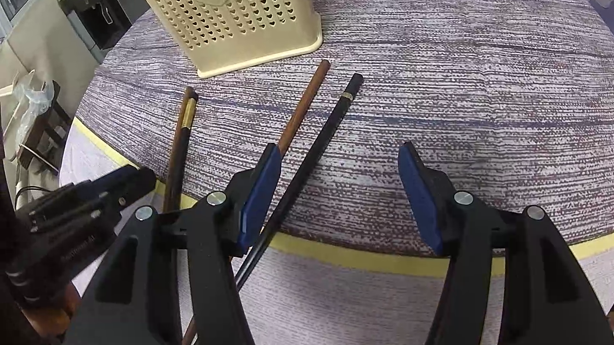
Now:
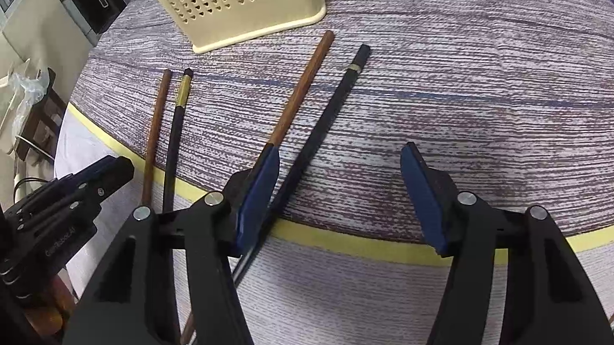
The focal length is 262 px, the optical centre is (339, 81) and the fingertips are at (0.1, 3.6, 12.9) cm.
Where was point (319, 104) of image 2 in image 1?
[314, 129]
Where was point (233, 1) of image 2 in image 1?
[235, 30]
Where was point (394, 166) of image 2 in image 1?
[382, 185]
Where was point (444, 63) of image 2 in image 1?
[431, 90]
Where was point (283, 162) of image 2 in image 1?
[281, 181]
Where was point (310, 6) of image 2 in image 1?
[307, 36]
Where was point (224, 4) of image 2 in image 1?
[227, 33]
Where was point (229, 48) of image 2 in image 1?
[232, 74]
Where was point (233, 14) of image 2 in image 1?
[236, 43]
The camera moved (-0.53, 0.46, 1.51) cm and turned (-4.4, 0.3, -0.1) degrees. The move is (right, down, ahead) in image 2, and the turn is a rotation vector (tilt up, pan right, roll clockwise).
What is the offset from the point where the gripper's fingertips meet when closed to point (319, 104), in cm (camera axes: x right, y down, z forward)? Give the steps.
Match in image 1: (314, 129)
Lens distortion: small
Without the rotation = (314, 129) rotated by (4.4, -0.3, 0.1) degrees = (313, 108)
Disparity in x = 313 - 319 = -6 px, too small to triangulate
Estimated depth ≈ 16.4 cm
Right of the camera = (x - centre x) × depth / focal length = (319 - 339) × 16.4 / 262 = -1.3 cm
Down from the camera = (y - centre y) × depth / focal length = (104 - 81) × 16.4 / 262 = 1.4 cm
From the fingertips = (right, down, depth) - fingertips = (-1.3, 1.4, 16.4) - (0.1, 3.6, 12.9) = (-1.4, -2.2, 3.5) cm
Would closing now pinch that exact spot? no
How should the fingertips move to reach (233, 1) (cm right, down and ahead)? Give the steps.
Match in image 1: (235, 30)
Lens distortion: too large to triangulate
Estimated depth ≈ 18.6 cm
Right of the camera ≈ -8.4 cm
Down from the camera ≈ -6.3 cm
From the fingertips = (right, down, depth) - fingertips = (-8.4, -6.3, 18.6) - (0.1, 3.6, 12.9) = (-8.5, -9.9, 5.7) cm
Would closing now pinch that exact spot? no
